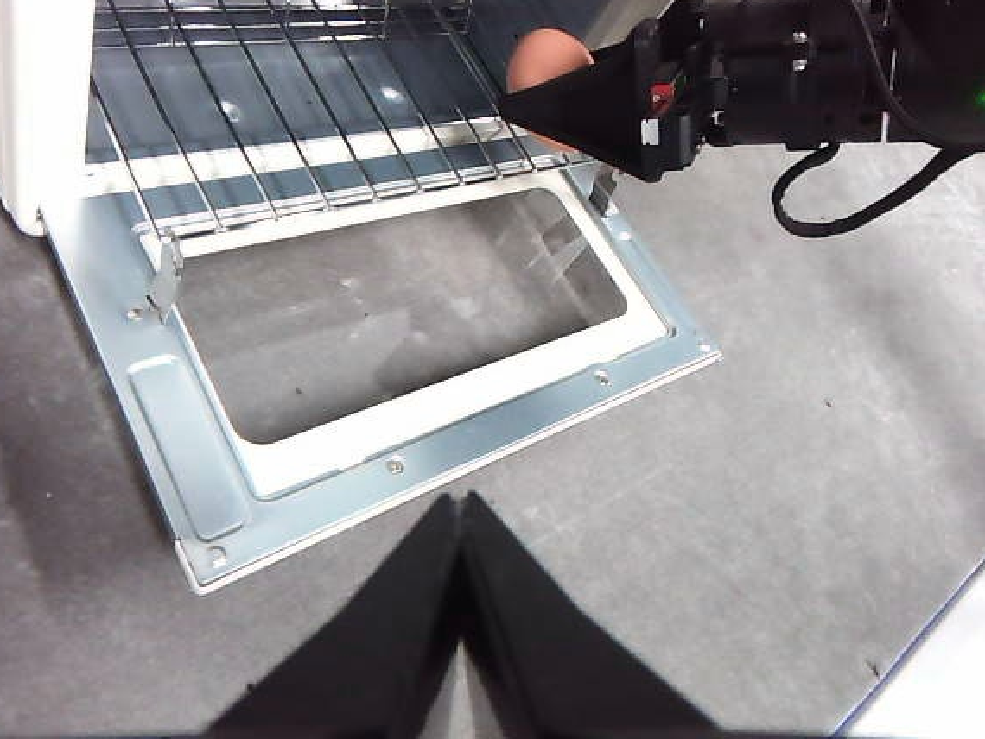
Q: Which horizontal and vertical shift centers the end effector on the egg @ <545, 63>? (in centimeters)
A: right by 3.8, then up by 5.8
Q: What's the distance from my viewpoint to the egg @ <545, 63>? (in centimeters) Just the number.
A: 36.6
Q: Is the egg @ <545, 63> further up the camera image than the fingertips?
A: yes
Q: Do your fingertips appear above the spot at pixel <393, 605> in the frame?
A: yes
